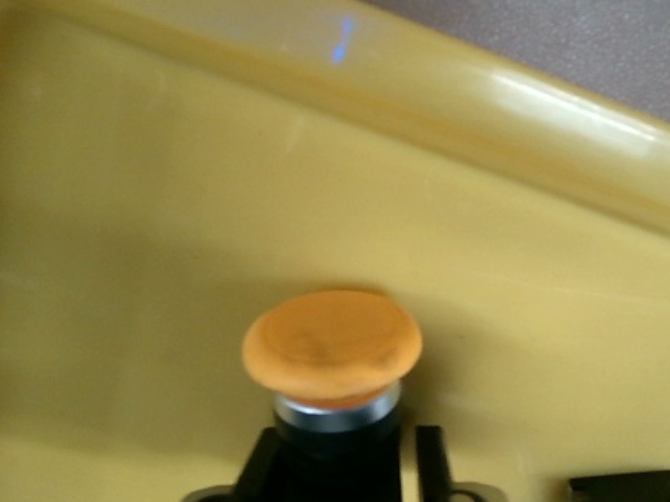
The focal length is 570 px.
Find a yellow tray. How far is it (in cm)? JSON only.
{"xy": [173, 136], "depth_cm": 12.7}
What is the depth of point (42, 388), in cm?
15.1
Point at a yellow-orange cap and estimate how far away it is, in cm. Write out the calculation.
Pixel: (329, 350)
Endpoints: (243, 349), (420, 349)
Size in the image = 420 - 243 = 177 px
True size ≈ 3.7 cm
Depth = focal length × true size / size in the image = 570 × 3.7 / 177 = 11.9 cm
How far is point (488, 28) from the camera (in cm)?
12.3
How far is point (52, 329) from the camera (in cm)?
14.5
